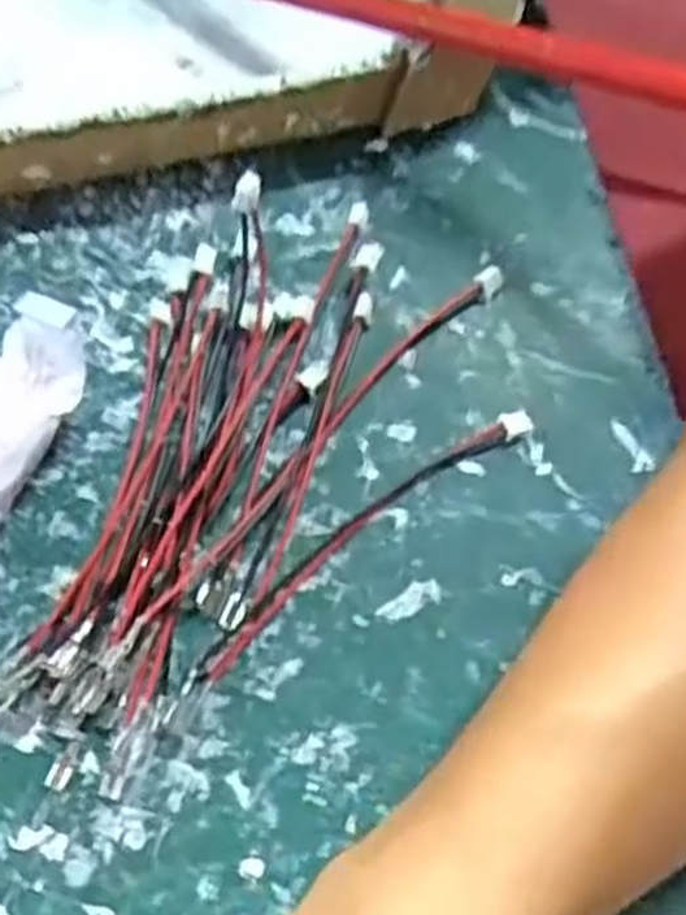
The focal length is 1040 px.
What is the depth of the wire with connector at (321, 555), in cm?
28.9
